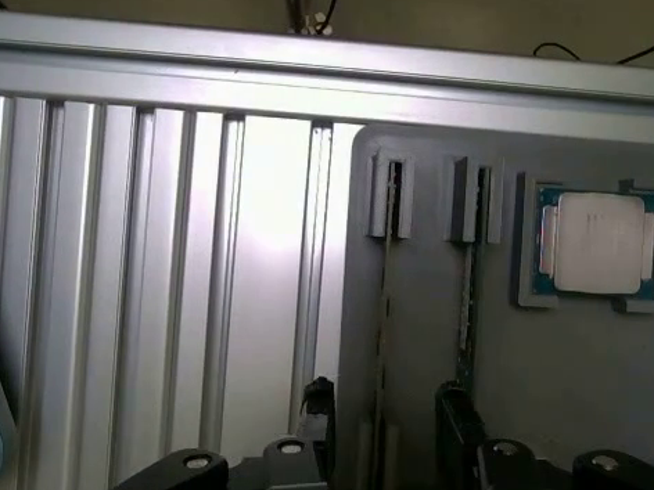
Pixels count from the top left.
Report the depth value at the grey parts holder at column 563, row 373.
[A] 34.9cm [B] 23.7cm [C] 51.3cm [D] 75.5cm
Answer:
B
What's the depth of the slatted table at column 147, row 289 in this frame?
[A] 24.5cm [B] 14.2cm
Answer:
A
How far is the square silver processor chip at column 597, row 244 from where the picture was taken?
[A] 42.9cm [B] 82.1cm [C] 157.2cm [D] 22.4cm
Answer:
D
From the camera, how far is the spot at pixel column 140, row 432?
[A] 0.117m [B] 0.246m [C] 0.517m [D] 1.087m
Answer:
B
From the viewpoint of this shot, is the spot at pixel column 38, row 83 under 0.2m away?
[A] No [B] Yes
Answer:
A
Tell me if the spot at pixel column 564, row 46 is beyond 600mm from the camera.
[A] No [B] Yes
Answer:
B
